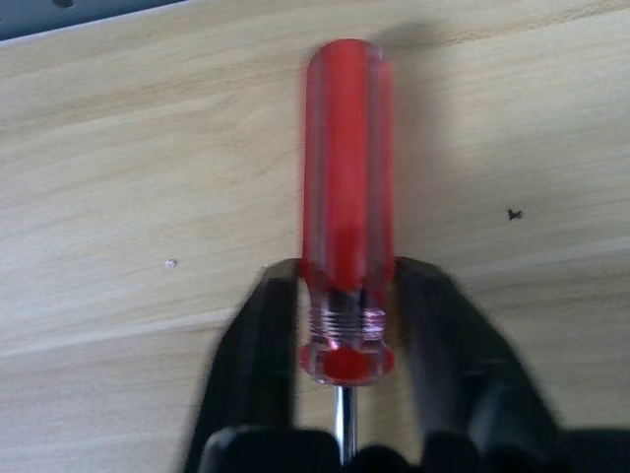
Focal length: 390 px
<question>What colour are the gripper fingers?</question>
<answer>Black</answer>
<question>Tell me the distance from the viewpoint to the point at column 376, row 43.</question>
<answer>12.3 cm</answer>
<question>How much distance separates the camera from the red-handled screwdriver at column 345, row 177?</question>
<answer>10.3 cm</answer>
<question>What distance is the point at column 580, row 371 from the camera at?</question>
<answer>10.5 cm</answer>
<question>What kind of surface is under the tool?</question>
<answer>A light wood-grain surface</answer>
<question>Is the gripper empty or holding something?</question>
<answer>The gripper has a screwdriver between its fingers.</answer>
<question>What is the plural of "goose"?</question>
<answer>Geese</answer>
